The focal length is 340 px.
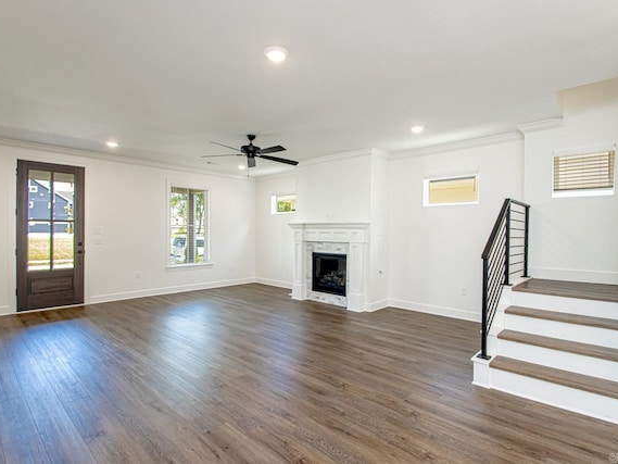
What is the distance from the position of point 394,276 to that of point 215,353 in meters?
3.53

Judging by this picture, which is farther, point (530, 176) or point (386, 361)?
point (530, 176)

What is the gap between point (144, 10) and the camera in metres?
2.18

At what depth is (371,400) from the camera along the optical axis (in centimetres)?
279

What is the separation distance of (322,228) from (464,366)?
3.68 m

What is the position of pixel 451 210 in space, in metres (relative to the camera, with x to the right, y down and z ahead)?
(2.28, -0.35, 5.45)

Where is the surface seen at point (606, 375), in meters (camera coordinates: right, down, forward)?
(2.32, 1.12, 2.64)

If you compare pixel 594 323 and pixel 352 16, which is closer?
pixel 352 16

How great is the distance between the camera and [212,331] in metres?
4.68

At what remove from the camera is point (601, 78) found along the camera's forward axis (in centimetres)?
307

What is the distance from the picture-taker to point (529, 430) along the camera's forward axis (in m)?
2.34

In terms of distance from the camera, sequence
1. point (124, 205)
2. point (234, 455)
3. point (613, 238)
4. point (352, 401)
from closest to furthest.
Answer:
point (234, 455), point (352, 401), point (613, 238), point (124, 205)

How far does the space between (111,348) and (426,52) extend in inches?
175

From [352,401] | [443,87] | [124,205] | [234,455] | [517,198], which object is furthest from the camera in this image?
[124,205]

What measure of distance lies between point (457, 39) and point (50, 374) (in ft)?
15.0

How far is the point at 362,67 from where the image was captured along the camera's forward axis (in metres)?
2.91

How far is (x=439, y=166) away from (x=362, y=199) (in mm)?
1363

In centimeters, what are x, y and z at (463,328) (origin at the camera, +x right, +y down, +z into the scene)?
(216, 135, 477)

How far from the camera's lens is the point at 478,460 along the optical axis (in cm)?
205

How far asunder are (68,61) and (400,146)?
14.6 ft

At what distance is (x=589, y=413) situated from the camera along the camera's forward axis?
8.21 ft

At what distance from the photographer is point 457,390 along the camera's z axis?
9.62 feet
